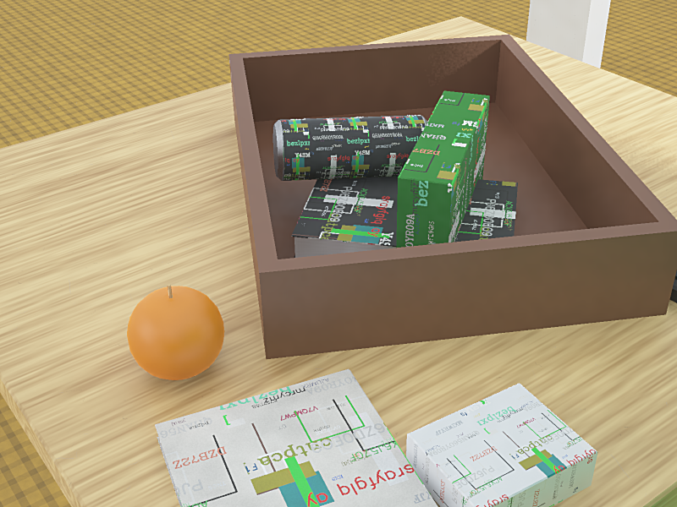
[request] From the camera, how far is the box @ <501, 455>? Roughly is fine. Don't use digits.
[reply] fifty-one centimetres
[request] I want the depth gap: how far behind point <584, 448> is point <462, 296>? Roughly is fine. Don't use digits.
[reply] eleven centimetres
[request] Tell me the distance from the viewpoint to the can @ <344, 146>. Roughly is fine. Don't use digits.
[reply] seventy-six centimetres
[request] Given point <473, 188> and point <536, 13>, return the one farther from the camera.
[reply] point <536, 13>
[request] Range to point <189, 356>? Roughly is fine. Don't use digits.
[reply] fifty-eight centimetres
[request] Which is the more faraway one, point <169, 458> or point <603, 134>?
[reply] point <603, 134>
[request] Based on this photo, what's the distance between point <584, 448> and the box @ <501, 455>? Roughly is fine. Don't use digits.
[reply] five centimetres
